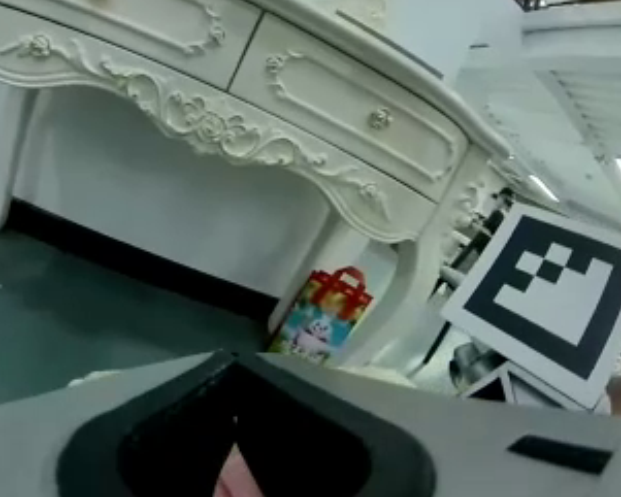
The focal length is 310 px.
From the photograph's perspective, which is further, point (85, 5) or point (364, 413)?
point (85, 5)

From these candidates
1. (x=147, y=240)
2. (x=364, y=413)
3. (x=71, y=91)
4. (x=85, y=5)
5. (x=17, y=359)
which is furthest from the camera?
(x=147, y=240)

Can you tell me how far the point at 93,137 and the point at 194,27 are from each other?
550 mm

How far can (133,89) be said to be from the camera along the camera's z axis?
30.9 centimetres

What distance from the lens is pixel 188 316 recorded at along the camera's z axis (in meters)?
0.877

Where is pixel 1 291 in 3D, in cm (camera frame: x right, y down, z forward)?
(-70.3, 13.5, 50.6)

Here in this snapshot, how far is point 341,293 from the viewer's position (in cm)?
84.7

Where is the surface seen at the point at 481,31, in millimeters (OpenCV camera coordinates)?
(1879, -2091, 2671)

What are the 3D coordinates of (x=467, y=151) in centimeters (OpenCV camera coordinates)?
(27.4, -15.6, 51.3)

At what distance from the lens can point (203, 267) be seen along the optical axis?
0.922m

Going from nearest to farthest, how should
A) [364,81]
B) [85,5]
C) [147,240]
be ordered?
[85,5]
[364,81]
[147,240]

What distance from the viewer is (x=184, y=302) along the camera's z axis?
0.916 m

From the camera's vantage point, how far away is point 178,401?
0.075 meters

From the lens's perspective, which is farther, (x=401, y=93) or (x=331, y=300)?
(x=331, y=300)

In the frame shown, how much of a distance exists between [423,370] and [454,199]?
1.115 m

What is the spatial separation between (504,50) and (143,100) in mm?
3780

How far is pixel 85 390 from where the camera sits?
0.070 metres

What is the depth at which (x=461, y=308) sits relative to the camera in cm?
12.3

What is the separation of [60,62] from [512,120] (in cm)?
544.5

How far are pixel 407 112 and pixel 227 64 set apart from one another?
0.258 metres

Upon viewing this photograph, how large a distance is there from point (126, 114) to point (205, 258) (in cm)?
48.2

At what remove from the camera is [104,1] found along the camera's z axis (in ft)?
0.789

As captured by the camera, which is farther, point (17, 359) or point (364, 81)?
point (17, 359)
